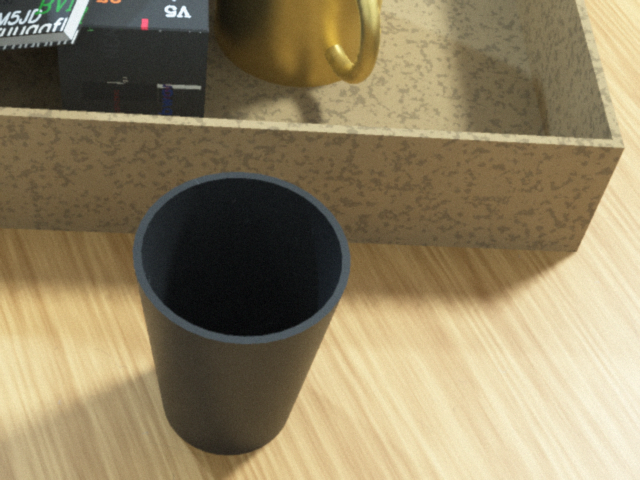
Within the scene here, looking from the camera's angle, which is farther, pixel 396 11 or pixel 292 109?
pixel 396 11

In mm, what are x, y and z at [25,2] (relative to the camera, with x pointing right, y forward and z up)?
(-130, 518, 105)

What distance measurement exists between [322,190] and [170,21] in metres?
0.102

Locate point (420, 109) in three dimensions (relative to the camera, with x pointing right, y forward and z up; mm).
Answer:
(53, 624, 69)

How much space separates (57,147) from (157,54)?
0.066 metres

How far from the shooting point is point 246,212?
0.460 metres

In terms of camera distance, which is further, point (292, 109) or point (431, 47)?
point (431, 47)

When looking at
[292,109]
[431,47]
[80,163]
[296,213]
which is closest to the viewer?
[296,213]

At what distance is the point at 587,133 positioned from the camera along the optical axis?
556 millimetres

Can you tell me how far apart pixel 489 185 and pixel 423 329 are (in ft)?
0.238

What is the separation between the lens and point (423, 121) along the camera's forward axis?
61.8 centimetres

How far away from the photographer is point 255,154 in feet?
1.685

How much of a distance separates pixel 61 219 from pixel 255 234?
0.120 metres

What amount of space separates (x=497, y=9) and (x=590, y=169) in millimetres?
185

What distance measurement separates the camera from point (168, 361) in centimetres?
43.4

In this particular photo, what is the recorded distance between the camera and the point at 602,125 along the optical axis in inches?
21.10

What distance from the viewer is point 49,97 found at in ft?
1.960

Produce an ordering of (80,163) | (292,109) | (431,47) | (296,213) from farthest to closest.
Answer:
1. (431,47)
2. (292,109)
3. (80,163)
4. (296,213)

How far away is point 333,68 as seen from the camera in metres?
0.603

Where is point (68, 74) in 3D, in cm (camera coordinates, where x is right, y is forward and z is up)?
(-11.6, 54.0, 7.6)

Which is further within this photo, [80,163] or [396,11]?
[396,11]

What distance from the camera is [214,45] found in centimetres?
63.6

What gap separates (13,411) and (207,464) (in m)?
0.084
